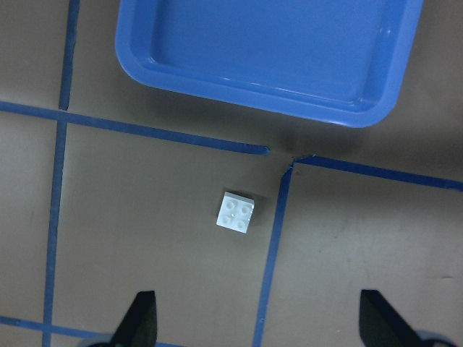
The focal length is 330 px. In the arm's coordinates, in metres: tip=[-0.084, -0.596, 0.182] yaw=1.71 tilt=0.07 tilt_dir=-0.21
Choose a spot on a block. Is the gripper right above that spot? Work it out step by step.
Block: at (236, 213)
Spot straight below the gripper: (249, 201)
Gap right in the image ≈ -0.014 m
Gap up in the image ≈ -0.012 m
Image right, in the arm's axes = (cos(yaw), sin(yaw)) = (cos(1.71), sin(1.71)) = (-0.139, 0.990)
Image up, in the arm's axes = (-sin(yaw), cos(yaw)) = (-0.990, -0.139)
Move = gap right * image right + gap up * image up = -0.014 * (-0.139, 0.990) + (-0.012) * (-0.990, -0.139) = (0.014, -0.012) m
Goal = tip + move = (-0.084, -0.596) + (0.014, -0.012) = (-0.070, -0.608) m
Length of the move = sqrt(0.014^2 + (-0.012)^2) = 0.018 m
Lined up (within 0.02 m)? 0.018 < 0.02, so yes
